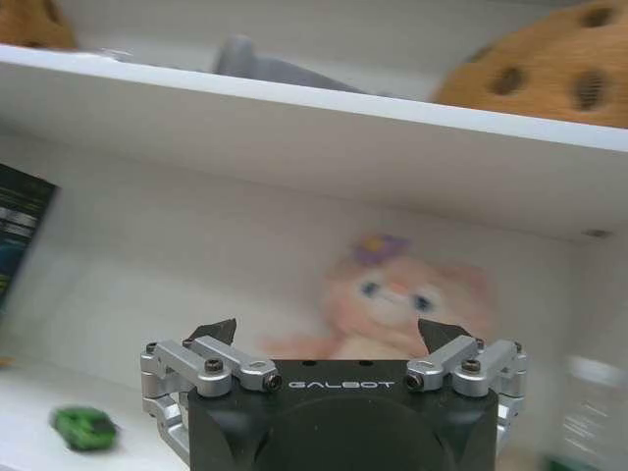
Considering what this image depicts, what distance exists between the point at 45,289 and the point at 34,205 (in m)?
0.138

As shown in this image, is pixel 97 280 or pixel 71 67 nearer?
pixel 71 67

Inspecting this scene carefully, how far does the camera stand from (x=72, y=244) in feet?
2.056

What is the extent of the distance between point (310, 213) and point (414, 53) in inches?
11.31

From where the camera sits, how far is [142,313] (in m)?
0.583

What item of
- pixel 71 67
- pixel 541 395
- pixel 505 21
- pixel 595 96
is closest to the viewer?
pixel 595 96

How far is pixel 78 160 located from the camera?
0.651m

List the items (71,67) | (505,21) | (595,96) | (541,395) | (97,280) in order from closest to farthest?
1. (595,96)
2. (71,67)
3. (541,395)
4. (505,21)
5. (97,280)

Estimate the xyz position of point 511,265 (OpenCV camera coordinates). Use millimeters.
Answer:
(272, 36, 511)

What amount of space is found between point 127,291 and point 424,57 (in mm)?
577

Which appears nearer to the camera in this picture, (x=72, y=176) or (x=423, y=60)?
(x=423, y=60)

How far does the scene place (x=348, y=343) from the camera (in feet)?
1.400

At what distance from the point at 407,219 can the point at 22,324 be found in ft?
2.074

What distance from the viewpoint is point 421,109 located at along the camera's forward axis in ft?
0.994

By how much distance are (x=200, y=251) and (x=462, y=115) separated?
0.422 meters

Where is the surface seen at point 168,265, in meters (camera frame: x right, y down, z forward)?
(-0.216, 0.042, 0.591)

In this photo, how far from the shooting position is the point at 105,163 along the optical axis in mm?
641

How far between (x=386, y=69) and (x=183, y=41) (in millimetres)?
344

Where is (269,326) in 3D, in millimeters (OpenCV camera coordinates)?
(-56, 125, 547)

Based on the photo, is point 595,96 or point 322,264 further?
point 322,264

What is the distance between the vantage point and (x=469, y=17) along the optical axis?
0.560 meters

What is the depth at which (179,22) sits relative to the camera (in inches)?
25.55

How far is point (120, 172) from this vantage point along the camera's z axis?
63.4cm
